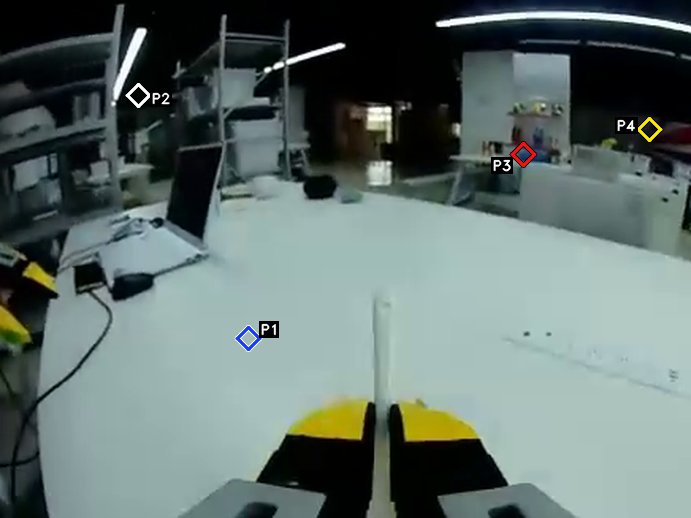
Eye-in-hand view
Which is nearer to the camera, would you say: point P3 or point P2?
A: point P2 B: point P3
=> B
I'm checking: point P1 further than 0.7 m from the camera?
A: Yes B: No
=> B
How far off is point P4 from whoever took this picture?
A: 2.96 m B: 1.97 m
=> A
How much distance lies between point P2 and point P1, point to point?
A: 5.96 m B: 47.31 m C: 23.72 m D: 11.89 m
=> A
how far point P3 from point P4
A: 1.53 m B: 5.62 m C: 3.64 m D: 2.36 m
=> D
